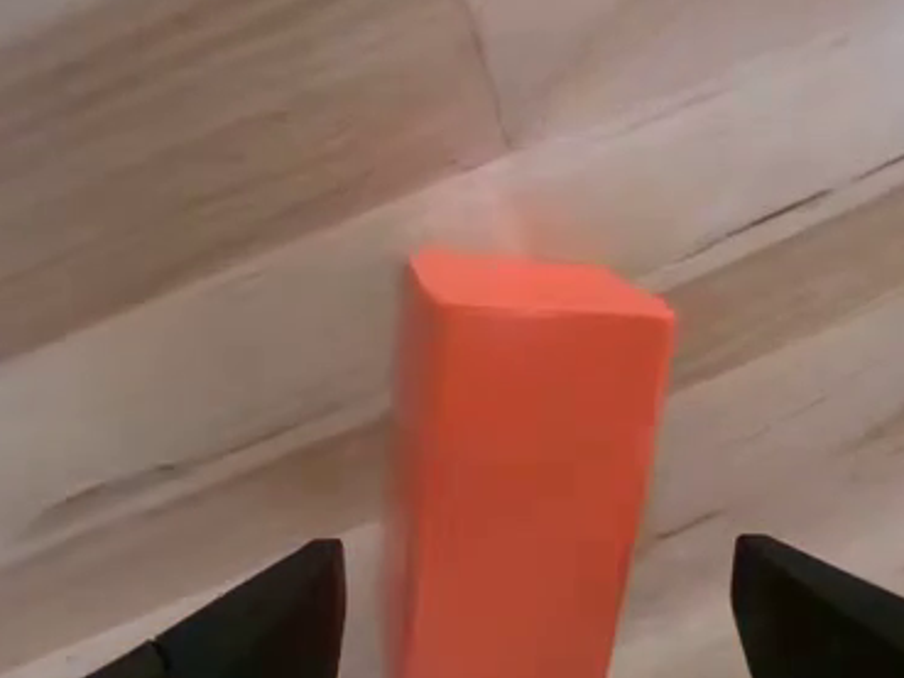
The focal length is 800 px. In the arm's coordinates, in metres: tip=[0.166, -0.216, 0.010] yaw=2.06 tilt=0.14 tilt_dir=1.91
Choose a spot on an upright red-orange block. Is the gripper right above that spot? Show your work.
Upright red-orange block: at (518, 490)
Going straight down, the gripper lands at: (552, 566)
Gap right in the picture: about -0.006 m
Gap up in the picture: about 0.014 m
Picture right, in the arm's axes = (cos(yaw), sin(yaw)) = (cos(2.06), sin(2.06)) = (-0.470, 0.883)
Picture up, in the arm's axes = (-sin(yaw), cos(yaw)) = (-0.883, -0.470)
Move = gap right * picture right + gap up * picture up = -0.006 * (-0.470, 0.883) + 0.014 * (-0.883, -0.470) = (-0.010, -0.012) m
New position = tip + move = (0.166, -0.216) + (-0.010, -0.012) = (0.156, -0.228) m
Distance to move = sqrt((-0.010)^2 + (-0.012)^2) = 0.016 m
Lined up (within 0.02 m)? 0.016 < 0.02, so yes
